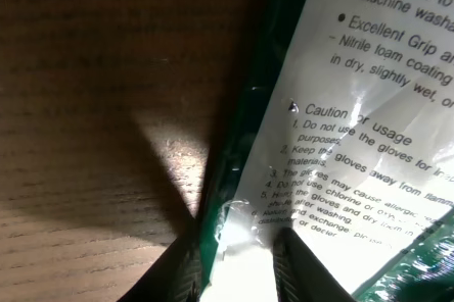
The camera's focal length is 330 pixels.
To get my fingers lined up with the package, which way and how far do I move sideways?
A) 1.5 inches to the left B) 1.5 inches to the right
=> B
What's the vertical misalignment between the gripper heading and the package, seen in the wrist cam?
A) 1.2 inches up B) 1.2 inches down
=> A
